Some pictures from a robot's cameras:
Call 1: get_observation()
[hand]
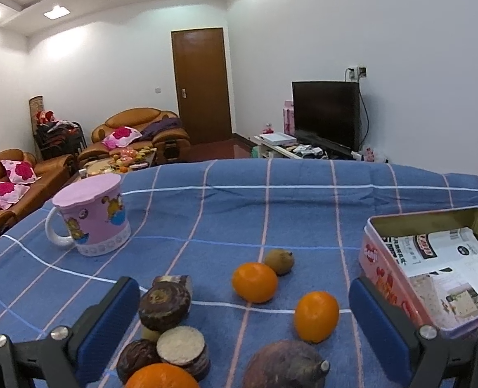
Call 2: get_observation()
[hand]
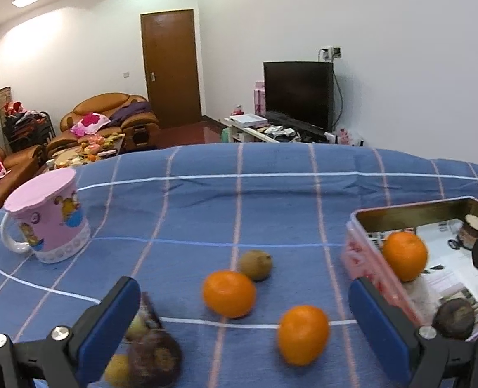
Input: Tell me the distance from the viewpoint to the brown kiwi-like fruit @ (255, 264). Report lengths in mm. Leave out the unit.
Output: 198
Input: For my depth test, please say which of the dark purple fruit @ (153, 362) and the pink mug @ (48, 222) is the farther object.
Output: pink mug
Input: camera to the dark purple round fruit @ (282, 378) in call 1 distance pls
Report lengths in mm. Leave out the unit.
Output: 102
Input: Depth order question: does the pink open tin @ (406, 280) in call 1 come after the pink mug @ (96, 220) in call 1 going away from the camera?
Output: no
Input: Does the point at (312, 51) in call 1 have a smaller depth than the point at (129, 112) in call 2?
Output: yes
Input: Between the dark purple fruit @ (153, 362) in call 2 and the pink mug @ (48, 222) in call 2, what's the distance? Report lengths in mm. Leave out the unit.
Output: 191
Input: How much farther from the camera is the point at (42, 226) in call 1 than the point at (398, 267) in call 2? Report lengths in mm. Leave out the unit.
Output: 140
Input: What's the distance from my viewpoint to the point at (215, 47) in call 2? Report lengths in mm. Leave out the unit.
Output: 3171
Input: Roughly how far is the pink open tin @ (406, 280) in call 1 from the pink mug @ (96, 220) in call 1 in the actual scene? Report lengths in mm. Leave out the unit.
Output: 321
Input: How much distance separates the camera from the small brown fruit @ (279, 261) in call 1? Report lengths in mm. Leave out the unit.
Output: 229
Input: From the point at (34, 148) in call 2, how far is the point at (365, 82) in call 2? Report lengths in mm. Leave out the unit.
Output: 3625
